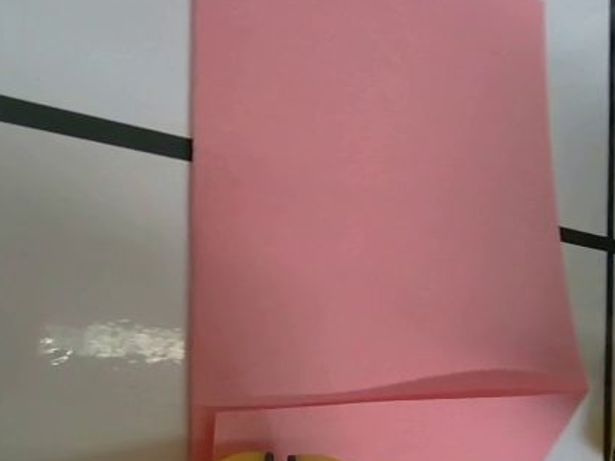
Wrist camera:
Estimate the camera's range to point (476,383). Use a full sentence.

Looking through the camera, point (476,383) is about 131 mm away.

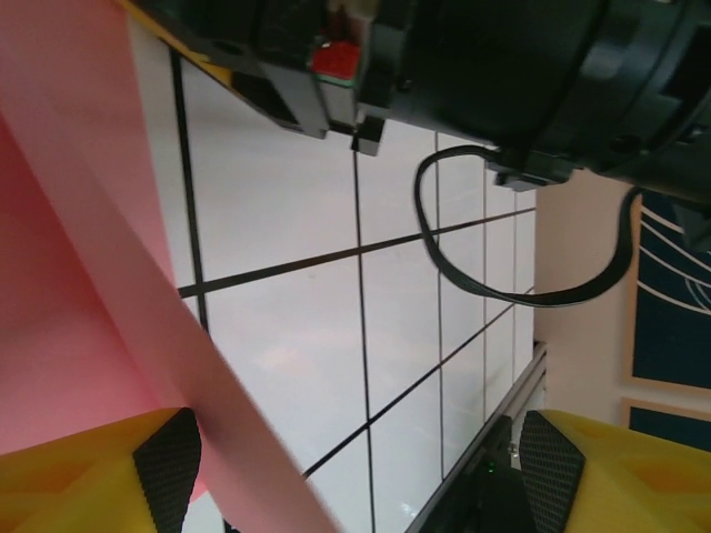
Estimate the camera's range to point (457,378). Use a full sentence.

Looking through the camera, point (457,378) is about 362 mm away.

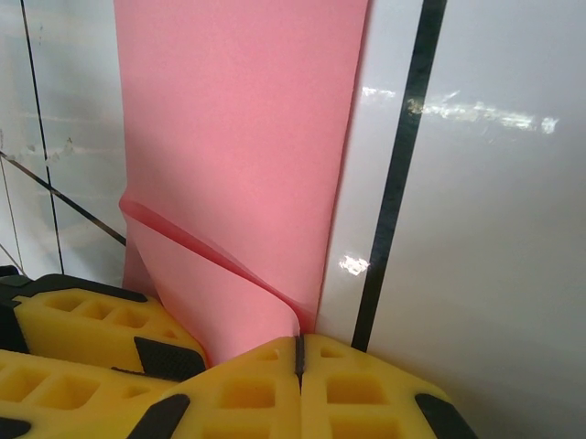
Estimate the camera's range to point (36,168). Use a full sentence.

Looking through the camera, point (36,168) is about 213 mm away.

